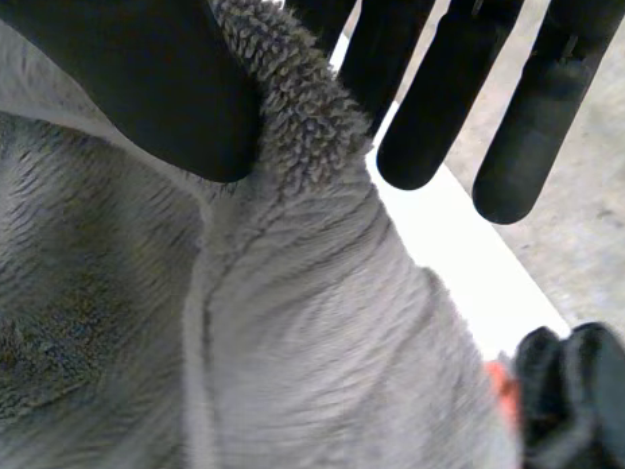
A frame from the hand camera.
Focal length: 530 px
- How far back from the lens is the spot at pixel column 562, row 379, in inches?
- It's 12 in away.
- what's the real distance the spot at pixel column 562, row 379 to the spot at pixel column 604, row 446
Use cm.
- They're about 7 cm apart.
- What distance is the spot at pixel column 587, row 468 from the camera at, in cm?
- Roughly 24 cm.
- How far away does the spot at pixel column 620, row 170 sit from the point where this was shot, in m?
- Maybe 0.52 m.
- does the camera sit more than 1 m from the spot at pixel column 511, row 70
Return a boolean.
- False
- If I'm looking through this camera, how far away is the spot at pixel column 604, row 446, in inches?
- It's 10 in away.
